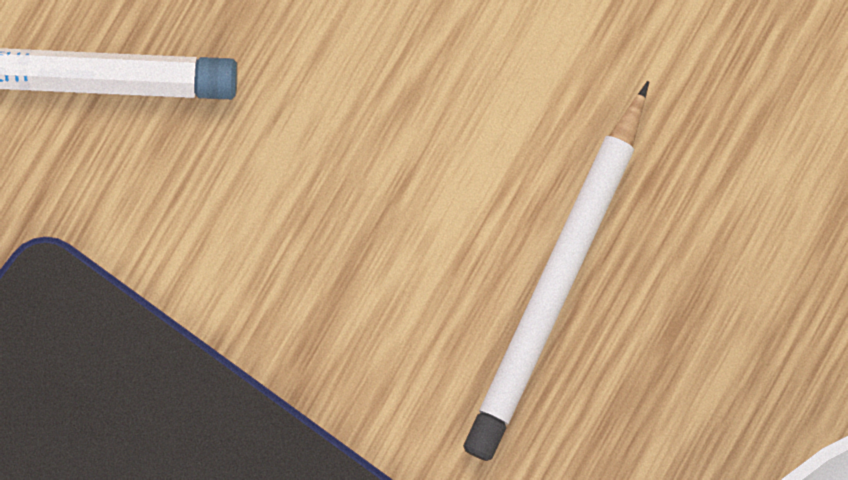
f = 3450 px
Query: How far does the camera sit from the spot at (249, 265)?
Result: approximately 90.3 cm
Query: Depth to the spot at (670, 157), please.
Result: approximately 90.8 cm
Query: What's the camera depth reading for the pen at pixel (554, 284)?
Result: approximately 89.3 cm
Query: Are the camera and the spot at (240, 411) separated by more than 50 cm? Return a boolean.
Result: true
